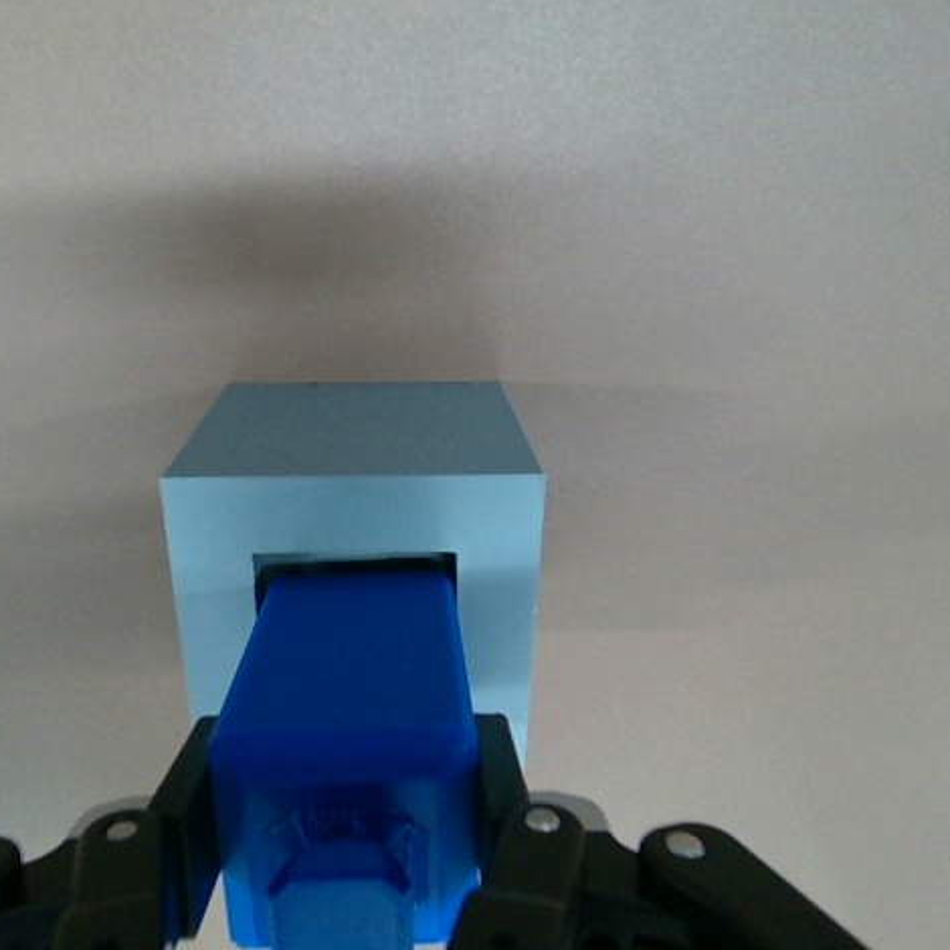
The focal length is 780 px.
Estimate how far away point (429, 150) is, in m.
0.232
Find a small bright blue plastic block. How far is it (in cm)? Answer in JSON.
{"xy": [346, 742], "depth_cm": 13.3}
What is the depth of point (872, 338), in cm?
25.7
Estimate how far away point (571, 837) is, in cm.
10.1
